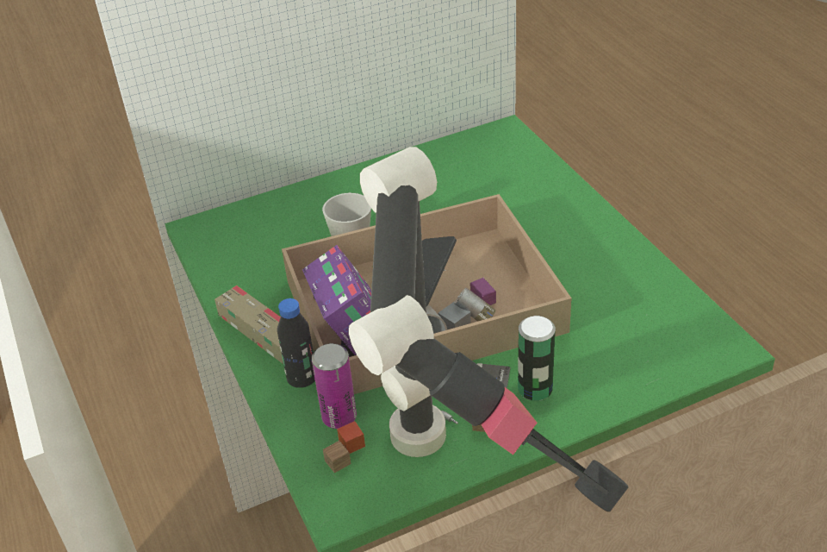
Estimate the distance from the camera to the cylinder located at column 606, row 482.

It's about 1.1 metres away.

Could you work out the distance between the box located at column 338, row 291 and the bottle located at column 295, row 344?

Roughly 0.1 metres in a straight line.

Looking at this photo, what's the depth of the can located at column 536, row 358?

Roughly 1.5 metres from the viewpoint.

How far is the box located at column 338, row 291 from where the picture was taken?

Roughly 1.6 metres.

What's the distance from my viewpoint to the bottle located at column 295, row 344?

Close to 1.6 metres.

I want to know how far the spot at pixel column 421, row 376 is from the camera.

1.1 metres from the camera.

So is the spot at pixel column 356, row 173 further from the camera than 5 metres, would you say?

no

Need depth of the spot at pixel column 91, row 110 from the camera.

Close to 4.1 metres.

